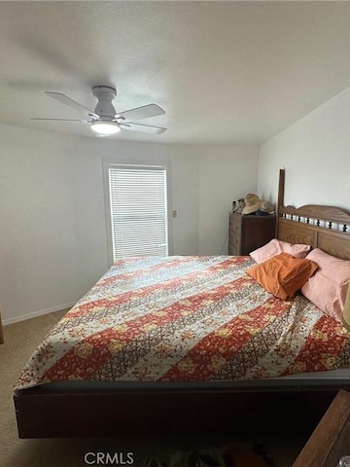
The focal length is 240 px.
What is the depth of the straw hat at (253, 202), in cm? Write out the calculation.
Edge pixels: (250, 193), (250, 214)
True size: about 29.5 cm
Size in pixels = 214 - 193 = 21 px
Distance = focal length * true size / size in pixels = 240 * 29.5 / 21 = 337.1 cm
